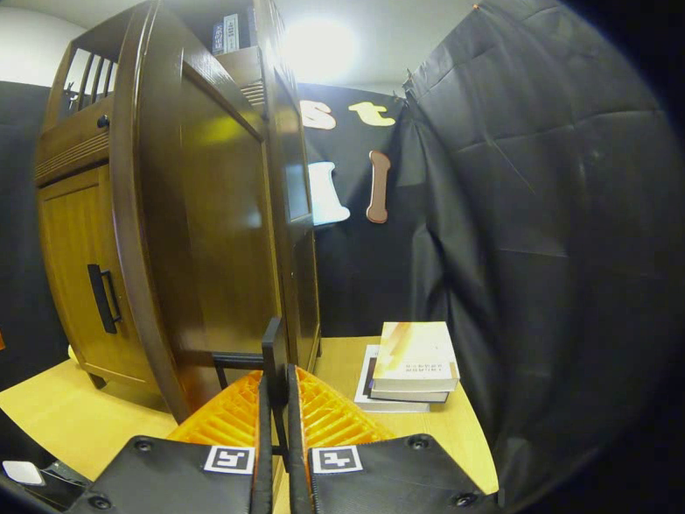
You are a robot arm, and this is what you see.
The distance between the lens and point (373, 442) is 6.7 centimetres.
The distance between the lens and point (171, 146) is 10.0 centimetres.
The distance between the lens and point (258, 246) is 27.2 centimetres.
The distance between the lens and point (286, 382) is 12.5 centimetres.
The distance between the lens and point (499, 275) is 85.3 centimetres.
